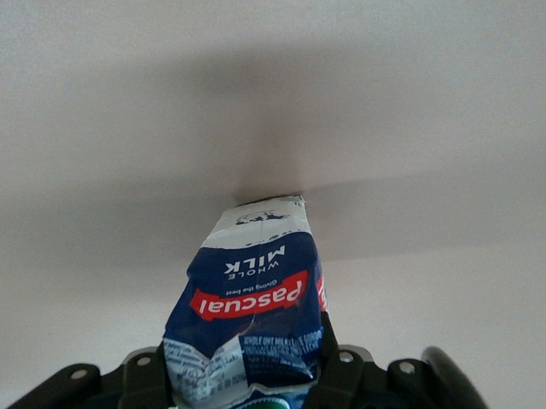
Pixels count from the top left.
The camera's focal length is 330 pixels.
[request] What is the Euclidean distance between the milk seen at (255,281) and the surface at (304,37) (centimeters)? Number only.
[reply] 17.4
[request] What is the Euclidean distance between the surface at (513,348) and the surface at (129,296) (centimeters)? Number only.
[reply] 44.1
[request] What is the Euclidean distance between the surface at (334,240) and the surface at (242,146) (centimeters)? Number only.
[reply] 12.5
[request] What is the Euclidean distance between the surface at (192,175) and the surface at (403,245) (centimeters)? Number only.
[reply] 20.6
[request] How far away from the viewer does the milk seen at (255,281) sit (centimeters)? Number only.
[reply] 16.0
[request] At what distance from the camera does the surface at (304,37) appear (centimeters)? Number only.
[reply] 23.2
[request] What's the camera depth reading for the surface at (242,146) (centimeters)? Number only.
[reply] 27.8
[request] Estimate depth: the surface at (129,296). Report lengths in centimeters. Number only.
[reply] 38.7
